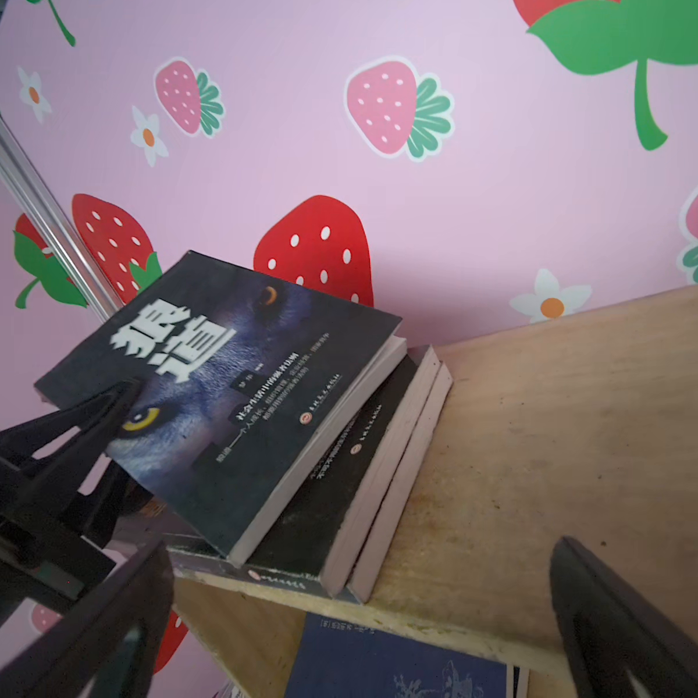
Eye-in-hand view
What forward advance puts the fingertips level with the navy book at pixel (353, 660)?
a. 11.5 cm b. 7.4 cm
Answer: a. 11.5 cm
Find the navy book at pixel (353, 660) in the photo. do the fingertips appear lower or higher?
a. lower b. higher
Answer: b. higher
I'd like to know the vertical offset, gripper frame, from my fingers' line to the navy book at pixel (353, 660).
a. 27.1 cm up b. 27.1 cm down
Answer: b. 27.1 cm down
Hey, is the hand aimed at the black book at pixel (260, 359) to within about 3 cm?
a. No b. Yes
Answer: a. No
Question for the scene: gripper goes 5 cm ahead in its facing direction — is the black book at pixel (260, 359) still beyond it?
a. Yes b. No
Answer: a. Yes
